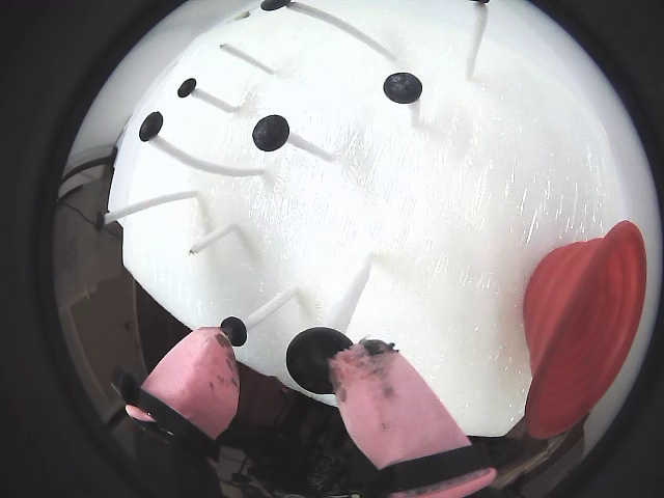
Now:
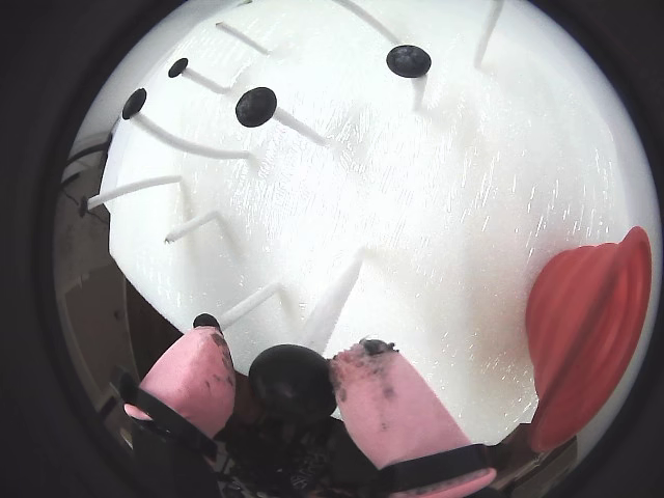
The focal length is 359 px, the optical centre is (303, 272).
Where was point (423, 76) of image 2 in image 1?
[416, 101]
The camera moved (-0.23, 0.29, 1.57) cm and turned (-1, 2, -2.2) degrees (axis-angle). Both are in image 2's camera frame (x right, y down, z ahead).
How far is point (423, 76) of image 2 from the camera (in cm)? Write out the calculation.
Same point in image 1: (416, 101)
Lens distortion: small
Without the rotation = (416, 101) rotated by (1, -2, 2.2) degrees = (410, 99)
Parallax in y = 99 − 76 = 23 px
Pixels from centre = 99 − 272 = -173 px
Depth = (focal length × move down − pixels from centre × move ahead) / parallax = (359 × 0.29 − (-173) × 1.57) / 23 = (104.11 − (-271.61)) / 23 = 375.72 / 23 = 16.3 cm
